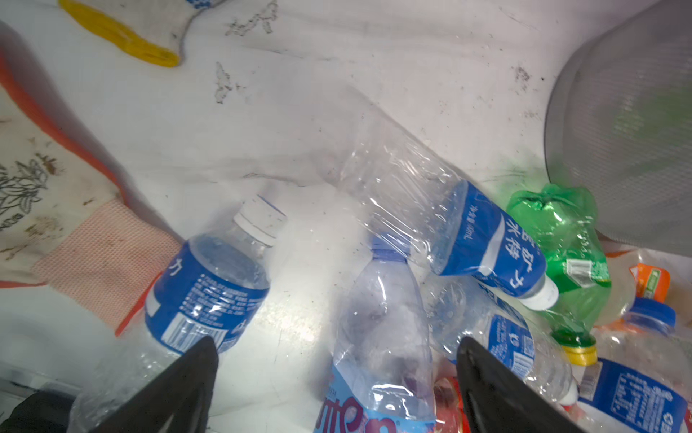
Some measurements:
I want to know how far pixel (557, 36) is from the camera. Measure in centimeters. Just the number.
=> 24.7
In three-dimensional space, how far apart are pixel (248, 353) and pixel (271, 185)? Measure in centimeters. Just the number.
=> 13.2
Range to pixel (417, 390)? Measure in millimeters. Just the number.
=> 160
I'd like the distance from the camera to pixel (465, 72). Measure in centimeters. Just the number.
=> 22.8
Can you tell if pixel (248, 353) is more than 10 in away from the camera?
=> No
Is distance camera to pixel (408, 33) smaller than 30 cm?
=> Yes
